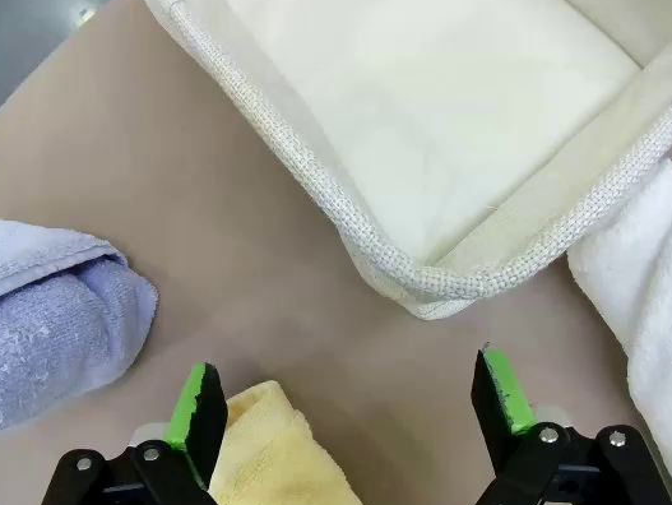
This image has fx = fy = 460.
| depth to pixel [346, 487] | 8 inches |
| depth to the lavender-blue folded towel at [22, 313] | 6 inches |
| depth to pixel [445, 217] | 9 inches |
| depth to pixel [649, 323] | 6 inches |
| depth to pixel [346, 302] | 10 inches |
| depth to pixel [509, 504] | 3 inches |
